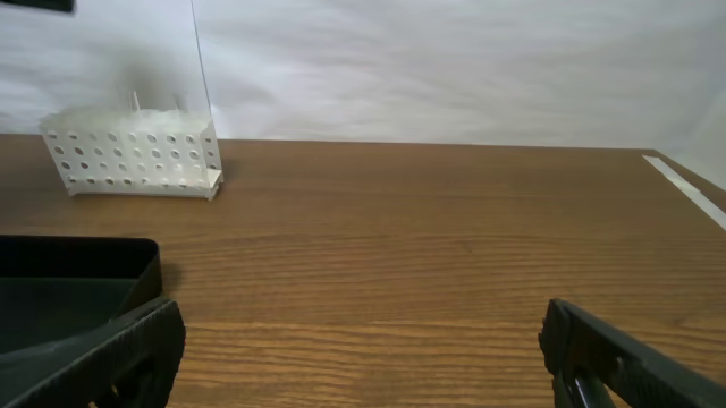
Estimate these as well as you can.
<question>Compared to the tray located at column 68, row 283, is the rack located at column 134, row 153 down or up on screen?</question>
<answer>Up</answer>
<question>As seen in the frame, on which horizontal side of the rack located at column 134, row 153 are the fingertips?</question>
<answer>Right</answer>
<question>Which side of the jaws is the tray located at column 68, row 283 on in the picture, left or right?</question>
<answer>Left</answer>
